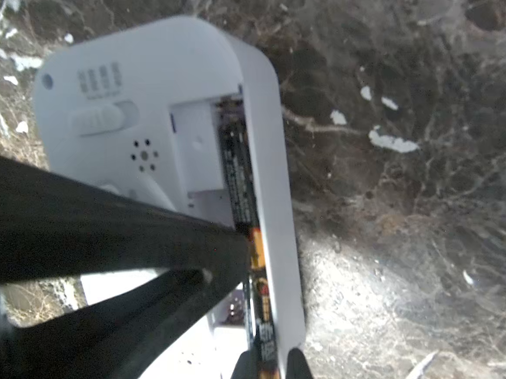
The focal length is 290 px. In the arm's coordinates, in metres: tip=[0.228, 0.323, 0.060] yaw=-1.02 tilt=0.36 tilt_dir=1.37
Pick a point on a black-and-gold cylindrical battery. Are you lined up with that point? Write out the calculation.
Black-and-gold cylindrical battery: pixel (266, 335)
Spot straight below the gripper: (273, 352)
Offset right in the picture ≈ -0.003 m
Offset up in the picture ≈ 0.005 m
Picture right, in the arm's axes = (cos(yaw), sin(yaw)) = (cos(-1.02), sin(-1.02)) = (0.523, -0.852)
Picture up, in the arm's axes = (-sin(yaw), cos(yaw)) = (0.852, 0.523)
Move = offset right · picture right + offset up · picture up = -0.003 · (0.523, -0.852) + 0.005 · (0.852, 0.523) = (0.003, 0.005) m
Goal = tip + move = (0.228, 0.323) + (0.003, 0.005) = (0.231, 0.328) m
Length of the move = √(0.003² + 0.005²) = 0.006 m
Lined up (within 0.02 m)? 0.006 < 0.02, so yes
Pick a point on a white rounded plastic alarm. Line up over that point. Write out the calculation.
White rounded plastic alarm: pixel (148, 78)
Spot straight below the gripper: (273, 352)
Offset right in the picture ≈ -0.034 m
Offset up in the picture ≈ 0.082 m
Picture right, in the arm's axes = (cos(yaw), sin(yaw)) = (cos(-1.02), sin(-1.02)) = (0.523, -0.852)
Picture up, in the arm's axes = (-sin(yaw), cos(yaw)) = (0.852, 0.523)
Move = offset right · picture right + offset up · picture up = -0.034 · (0.523, -0.852) + 0.082 · (0.852, 0.523) = (0.052, 0.072) m
Goal = tip + move = (0.228, 0.323) + (0.052, 0.072) = (0.280, 0.395) m
Length of the move = √(0.052² + 0.072²) = 0.089 m
Lined up already (within 0.02 m)? 0.089 ≥ 0.02, so no
